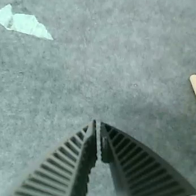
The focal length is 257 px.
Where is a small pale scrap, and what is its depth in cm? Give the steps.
Position in the image: (21, 22)
Edges: (19, 32), (28, 14)
Apparent size = √((28 - 19)² + (32 - 14)²) = 20 px
Physical size ≈ 1.3 cm
Distance = focal length × physical size / apparent size = 257 × 1.3 / 20 = 16.7 cm
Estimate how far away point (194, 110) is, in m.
0.160
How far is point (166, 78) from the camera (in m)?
0.163
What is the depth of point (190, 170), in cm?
15.4
